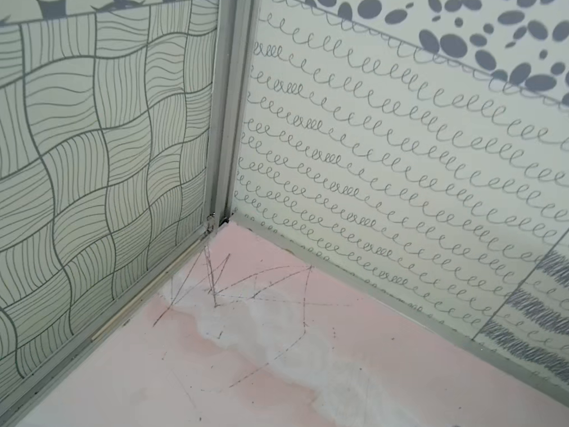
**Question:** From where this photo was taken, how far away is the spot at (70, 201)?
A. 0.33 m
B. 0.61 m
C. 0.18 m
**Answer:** A.

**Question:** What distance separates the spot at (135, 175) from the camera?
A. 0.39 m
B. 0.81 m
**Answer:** A.

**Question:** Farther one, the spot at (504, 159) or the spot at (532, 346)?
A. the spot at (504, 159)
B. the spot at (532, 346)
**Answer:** B.

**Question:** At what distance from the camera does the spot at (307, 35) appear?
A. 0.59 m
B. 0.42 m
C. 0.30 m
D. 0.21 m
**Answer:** B.

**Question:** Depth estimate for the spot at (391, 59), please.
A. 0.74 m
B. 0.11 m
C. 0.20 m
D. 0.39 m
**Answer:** D.

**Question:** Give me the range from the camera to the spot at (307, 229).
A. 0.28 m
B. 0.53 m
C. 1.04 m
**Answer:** B.

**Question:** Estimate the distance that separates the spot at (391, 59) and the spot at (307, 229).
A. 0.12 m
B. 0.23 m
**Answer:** B.

